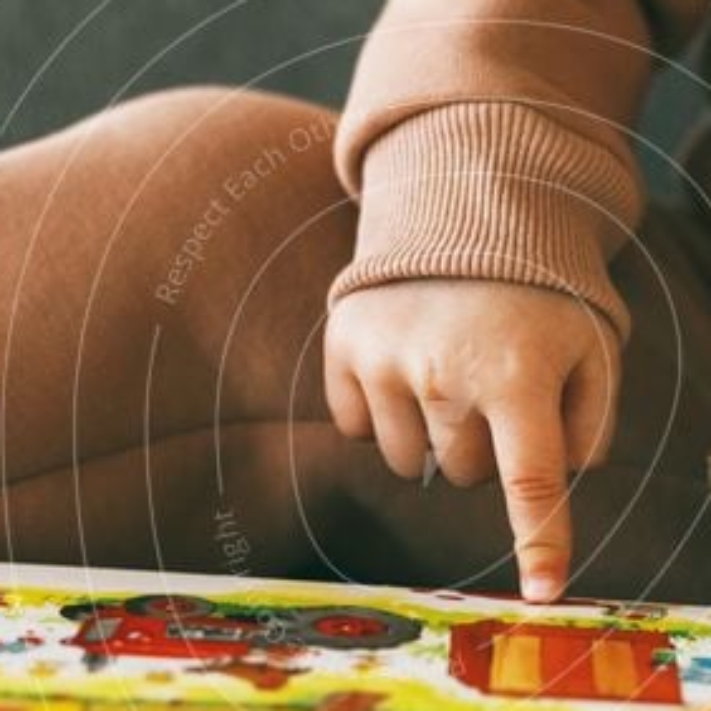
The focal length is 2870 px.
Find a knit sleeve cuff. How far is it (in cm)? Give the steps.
Position in the image: (492, 205)
Opposite edges: (359, 195), (636, 218)
Size in pixels = √((636 - 359)² + (218 - 195)²) = 278 px
Real size ≈ 6.6 cm
Depth = focal length · real size / size in pixels = 2870 · 6.6 / 278 = 68.1 cm
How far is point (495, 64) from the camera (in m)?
0.698
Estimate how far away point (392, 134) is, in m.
0.698
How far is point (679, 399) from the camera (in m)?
0.719
